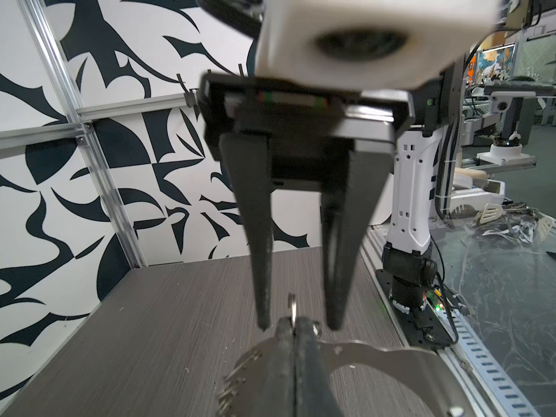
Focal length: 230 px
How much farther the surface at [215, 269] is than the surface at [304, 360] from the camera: 63.5 cm.
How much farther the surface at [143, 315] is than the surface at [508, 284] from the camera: 11.1 cm.
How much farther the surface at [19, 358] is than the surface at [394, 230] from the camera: 9.3 cm.
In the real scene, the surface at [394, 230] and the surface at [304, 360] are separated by 40.2 cm, point to point.
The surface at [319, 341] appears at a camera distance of 44.5 cm.
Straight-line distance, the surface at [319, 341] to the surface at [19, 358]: 59.9 cm.
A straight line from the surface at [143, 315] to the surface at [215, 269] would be 19.6 cm long.
